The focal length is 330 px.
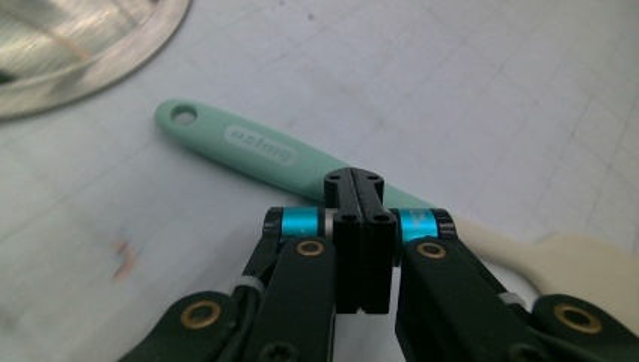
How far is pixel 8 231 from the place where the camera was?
0.086 m

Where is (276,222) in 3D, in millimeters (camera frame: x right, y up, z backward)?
(-10, -10, -78)

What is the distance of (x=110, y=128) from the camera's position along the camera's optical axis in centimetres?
10.4

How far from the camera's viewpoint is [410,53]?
0.508ft

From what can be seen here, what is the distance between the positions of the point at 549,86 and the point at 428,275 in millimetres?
169

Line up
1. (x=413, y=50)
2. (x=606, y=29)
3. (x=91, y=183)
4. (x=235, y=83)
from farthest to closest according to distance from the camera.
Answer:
(x=606, y=29)
(x=413, y=50)
(x=235, y=83)
(x=91, y=183)

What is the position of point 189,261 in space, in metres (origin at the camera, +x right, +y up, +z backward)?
(-0.038, -0.023, -0.095)

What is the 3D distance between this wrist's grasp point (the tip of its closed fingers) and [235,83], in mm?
61

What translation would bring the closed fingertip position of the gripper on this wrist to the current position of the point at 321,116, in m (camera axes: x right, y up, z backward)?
(-0.009, 0.032, -0.014)

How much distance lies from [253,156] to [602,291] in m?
0.146

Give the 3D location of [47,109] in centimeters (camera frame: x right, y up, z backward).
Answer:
(-8.5, 2.2, -10.1)

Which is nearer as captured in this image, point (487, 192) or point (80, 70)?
point (80, 70)

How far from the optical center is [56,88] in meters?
0.103

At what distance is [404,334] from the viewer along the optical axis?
7.0cm

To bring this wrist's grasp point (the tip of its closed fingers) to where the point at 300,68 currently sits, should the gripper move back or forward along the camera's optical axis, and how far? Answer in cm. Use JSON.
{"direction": "forward", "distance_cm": 2.0}

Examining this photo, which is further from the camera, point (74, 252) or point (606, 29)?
point (606, 29)

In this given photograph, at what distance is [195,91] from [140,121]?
0.021 meters

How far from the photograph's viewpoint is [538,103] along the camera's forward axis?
0.546 ft

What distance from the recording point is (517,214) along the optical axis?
0.442ft

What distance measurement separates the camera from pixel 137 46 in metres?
0.117

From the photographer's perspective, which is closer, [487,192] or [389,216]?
[389,216]

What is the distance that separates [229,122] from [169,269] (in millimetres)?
50

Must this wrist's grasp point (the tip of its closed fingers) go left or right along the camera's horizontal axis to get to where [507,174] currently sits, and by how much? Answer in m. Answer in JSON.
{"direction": "right", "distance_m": 0.072}

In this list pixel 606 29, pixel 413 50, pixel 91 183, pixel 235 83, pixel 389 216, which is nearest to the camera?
pixel 389 216

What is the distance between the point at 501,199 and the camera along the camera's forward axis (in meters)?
0.135

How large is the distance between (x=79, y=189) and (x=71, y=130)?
0.066ft
